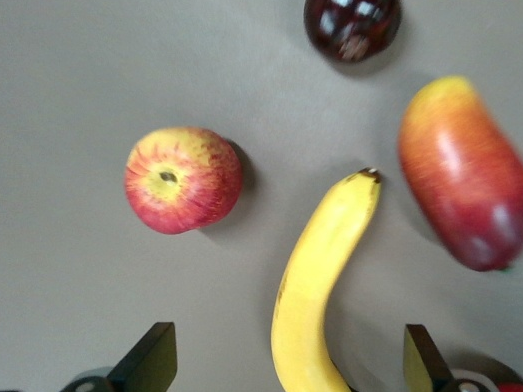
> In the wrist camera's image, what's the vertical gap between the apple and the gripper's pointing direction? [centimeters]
Up by 6.7 cm.
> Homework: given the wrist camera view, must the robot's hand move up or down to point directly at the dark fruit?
Up.
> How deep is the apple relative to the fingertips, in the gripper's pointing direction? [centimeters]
Around 8.4 cm.
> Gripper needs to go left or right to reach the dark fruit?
Right.
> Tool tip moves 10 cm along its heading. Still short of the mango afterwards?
No.
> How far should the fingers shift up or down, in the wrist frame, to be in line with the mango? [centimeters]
Up by 5.6 cm.
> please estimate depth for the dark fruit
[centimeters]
Around 22.6 cm.
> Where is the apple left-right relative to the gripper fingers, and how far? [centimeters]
Left by 7.1 cm.
